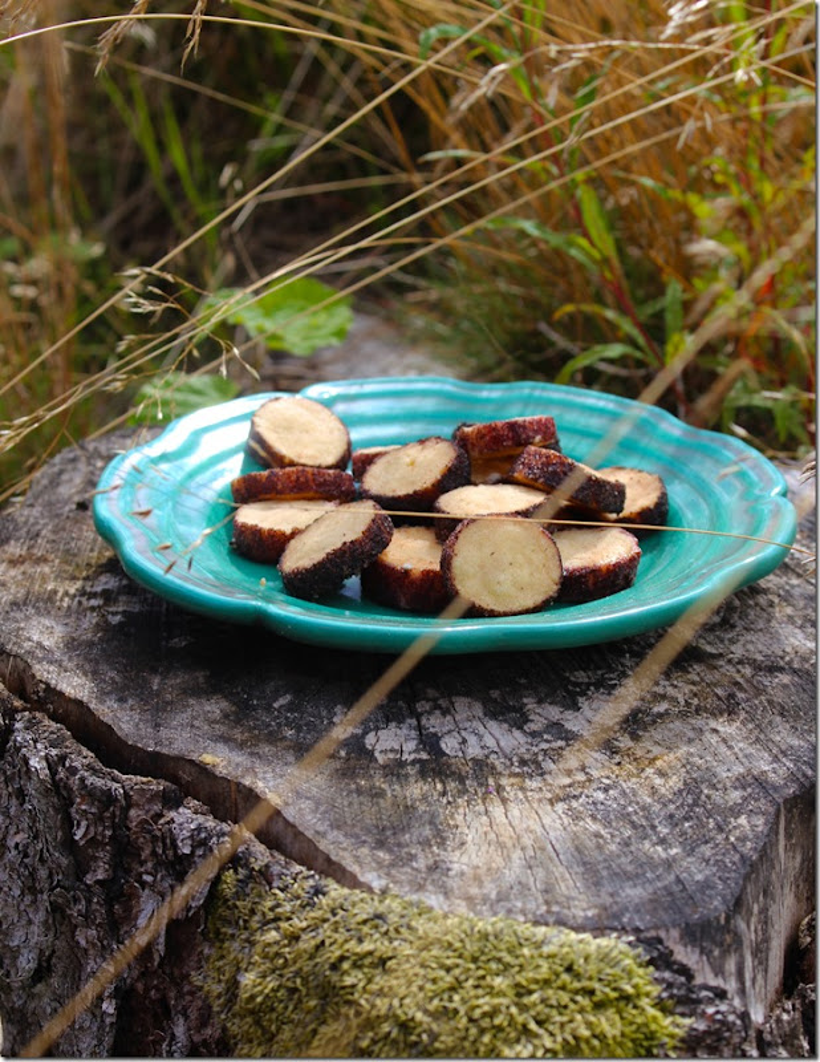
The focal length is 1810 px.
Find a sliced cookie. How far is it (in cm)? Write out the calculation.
Location: (335, 548)
Edge pixels: (284, 587), (384, 511)
Size in the image = √((384 − 284)² + (587 − 511)²) = 126 px
Actual size ≈ 4.2 cm
Depth = focal length × actual size / size in the image = 1810 × 4.2 / 126 = 60.3 cm
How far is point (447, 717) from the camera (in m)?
0.58
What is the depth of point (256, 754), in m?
0.56
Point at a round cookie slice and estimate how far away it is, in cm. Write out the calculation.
Location: (502, 566)
Edge pixels: (442, 558), (561, 574)
Size in the image = √((561 − 442)² + (574 − 558)²) = 120 px
Actual size ≈ 4.0 cm
Depth = focal length × actual size / size in the image = 1810 × 4.0 / 120 = 60.3 cm
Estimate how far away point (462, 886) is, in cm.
51.4
